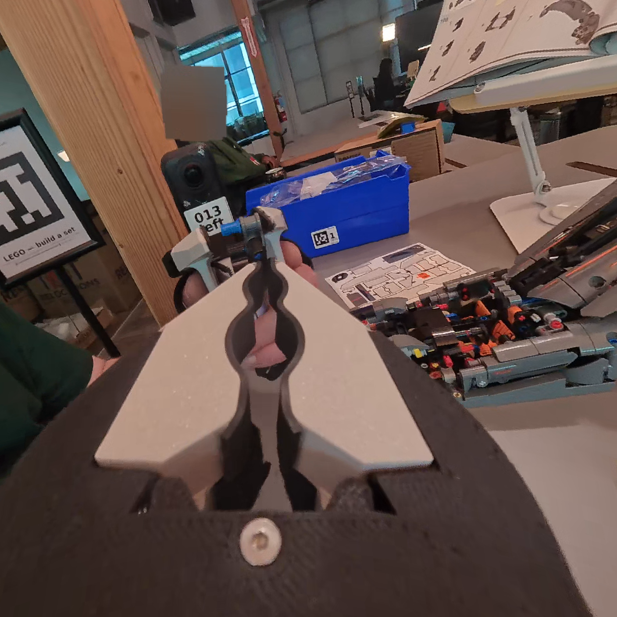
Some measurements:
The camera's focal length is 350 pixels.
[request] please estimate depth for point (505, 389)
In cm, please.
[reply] 27.6 centimeters
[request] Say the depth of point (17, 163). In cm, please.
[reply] 65.5 centimeters
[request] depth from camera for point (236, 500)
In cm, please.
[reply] 25.6 centimeters
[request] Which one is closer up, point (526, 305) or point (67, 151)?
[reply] point (526, 305)
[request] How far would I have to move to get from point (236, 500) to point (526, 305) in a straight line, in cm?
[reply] 25.9 centimeters
